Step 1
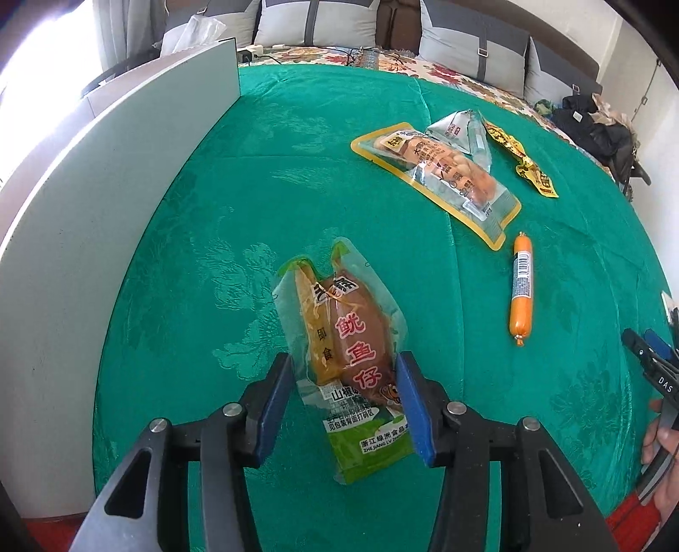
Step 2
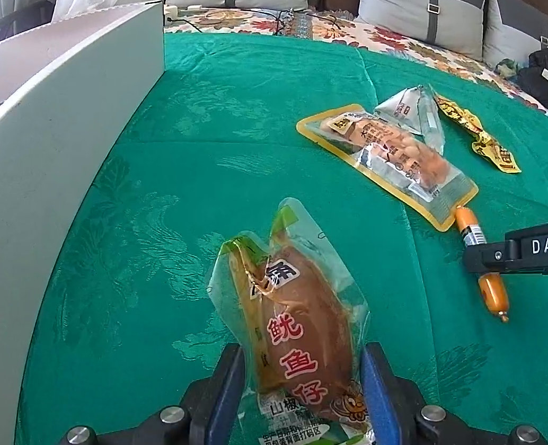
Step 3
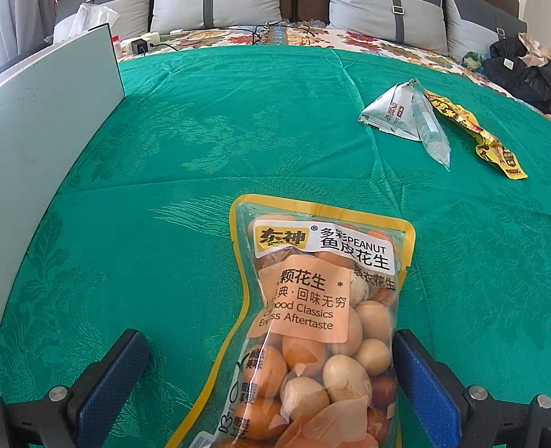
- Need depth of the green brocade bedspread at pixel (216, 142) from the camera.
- 204 mm.
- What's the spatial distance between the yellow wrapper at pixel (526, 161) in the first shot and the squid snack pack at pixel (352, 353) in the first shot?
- 333 mm.
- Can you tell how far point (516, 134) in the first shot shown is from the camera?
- 318 mm.
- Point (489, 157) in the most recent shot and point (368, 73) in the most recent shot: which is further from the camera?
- Point (368, 73) in the most recent shot.
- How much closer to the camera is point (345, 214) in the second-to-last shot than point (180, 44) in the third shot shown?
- 530 mm.
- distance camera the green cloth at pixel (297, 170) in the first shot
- 200 mm.
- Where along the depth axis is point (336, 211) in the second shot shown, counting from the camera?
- 224 mm.
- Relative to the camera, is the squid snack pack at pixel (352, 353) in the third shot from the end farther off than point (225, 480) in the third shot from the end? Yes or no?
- Yes.
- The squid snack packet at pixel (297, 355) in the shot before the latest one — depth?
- 98 mm.
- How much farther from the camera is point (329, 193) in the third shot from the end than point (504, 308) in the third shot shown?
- 73 mm.
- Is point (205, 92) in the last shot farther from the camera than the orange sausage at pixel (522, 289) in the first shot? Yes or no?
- Yes.
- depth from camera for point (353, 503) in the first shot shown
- 99 mm.
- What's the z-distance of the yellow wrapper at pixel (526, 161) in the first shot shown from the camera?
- 245 mm.
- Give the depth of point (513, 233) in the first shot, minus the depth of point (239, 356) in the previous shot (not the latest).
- 95 mm.
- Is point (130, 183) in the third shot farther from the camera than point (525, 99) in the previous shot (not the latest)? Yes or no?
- No.
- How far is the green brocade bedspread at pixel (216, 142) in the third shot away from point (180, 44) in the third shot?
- 811 mm.
